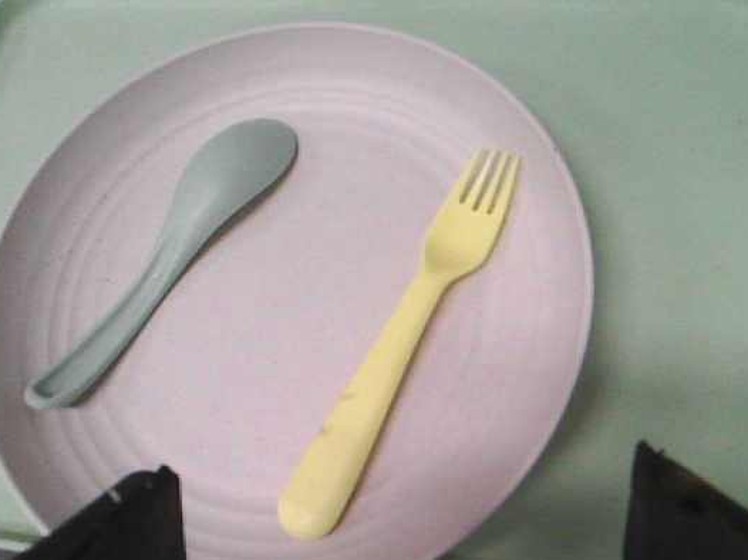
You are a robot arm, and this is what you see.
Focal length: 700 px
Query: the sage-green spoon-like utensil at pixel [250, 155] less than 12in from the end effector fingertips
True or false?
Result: true
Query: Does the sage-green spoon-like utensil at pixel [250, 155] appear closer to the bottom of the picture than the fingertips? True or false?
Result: false
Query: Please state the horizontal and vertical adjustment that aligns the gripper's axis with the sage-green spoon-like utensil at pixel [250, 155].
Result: left by 2.4in / up by 1.4in
